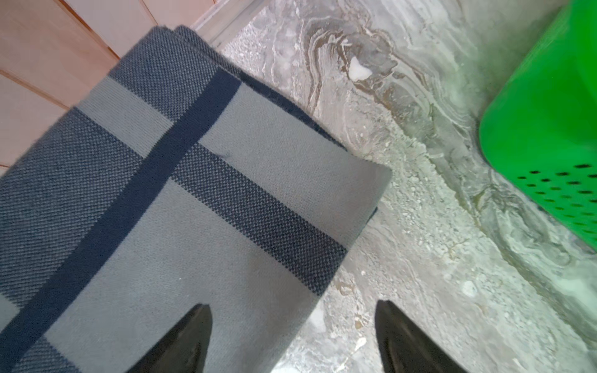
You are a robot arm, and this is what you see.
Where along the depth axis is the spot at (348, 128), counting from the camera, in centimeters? 16.7 centimeters.
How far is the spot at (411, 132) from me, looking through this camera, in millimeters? 166 millimeters.
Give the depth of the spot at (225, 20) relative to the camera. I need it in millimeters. 184 millimeters.
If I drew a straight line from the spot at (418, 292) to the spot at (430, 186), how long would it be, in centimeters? 7.3 centimeters.
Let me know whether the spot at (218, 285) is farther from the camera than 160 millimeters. No.
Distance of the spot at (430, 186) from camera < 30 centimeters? Yes.
